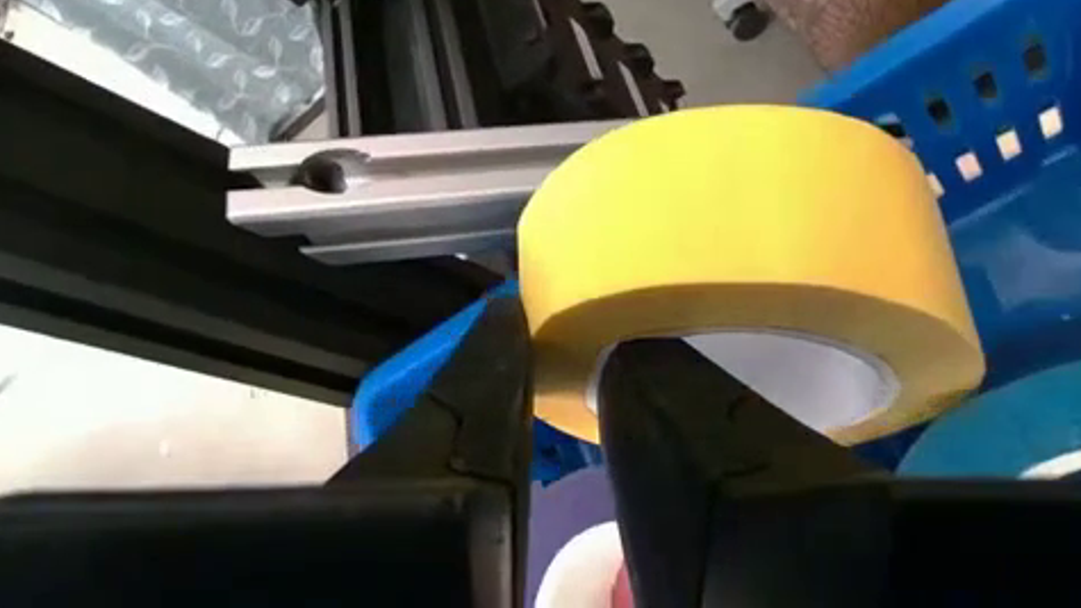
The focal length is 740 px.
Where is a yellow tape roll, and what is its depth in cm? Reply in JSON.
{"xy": [738, 222], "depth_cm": 8.5}
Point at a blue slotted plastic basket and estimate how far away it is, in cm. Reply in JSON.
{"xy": [1066, 51], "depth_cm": 16.6}
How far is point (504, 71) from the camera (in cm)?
26.8
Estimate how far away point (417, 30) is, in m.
0.286
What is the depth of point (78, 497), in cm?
3.6
